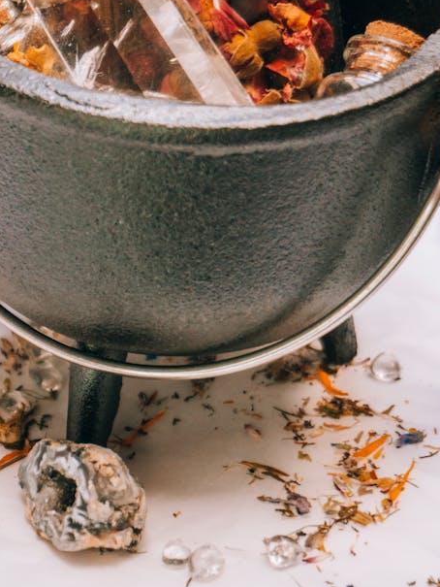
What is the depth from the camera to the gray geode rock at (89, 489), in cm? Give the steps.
Opposite edges: (21, 495), (144, 495)
Real size parallel to the image plane: about 2.8 cm
Size in pixels = 144 - 21 = 123 px
Focal length: about 1760 px
Distance from the camera = focal length * real size / size in pixels = 1760 * 2.8 / 123 = 40.1 cm
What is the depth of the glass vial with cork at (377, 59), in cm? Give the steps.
Opposite edges: (318, 98), (405, 27)
Real size parallel to the image plane: about 2.6 cm
Size in pixels = sqrt((405 - 318)^2 + (98 - 27)^2) = 112 px
Distance from the camera = focal length * real size / size in pixels = 1760 * 2.6 / 112 = 40.9 cm
